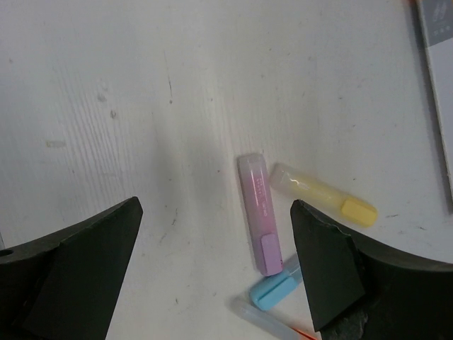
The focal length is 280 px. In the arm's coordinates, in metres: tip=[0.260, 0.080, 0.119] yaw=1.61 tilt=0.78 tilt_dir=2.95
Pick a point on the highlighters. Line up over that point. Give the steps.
Highlighters: at (260, 216)
Where the gripper would land: (195, 177)
Gap right in the picture ≈ 0.059 m
Gap up in the picture ≈ -0.035 m
Picture right, in the arm's axes = (cos(yaw), sin(yaw)) = (cos(1.61), sin(1.61)) = (-0.039, 0.999)
Picture up, in the arm's axes = (-sin(yaw), cos(yaw)) = (-0.999, -0.039)
Move = gap right · picture right + gap up · picture up = 0.059 · (-0.039, 0.999) + (-0.035) · (-0.999, -0.039) = (0.033, 0.060) m
New position = tip + move = (0.260, 0.080) + (0.033, 0.060) = (0.293, 0.140) m
Length of the move = √(0.033² + 0.060²) = 0.068 m
Lined up to begin with (within 0.02 m)? 0.068 ≥ 0.02, so no
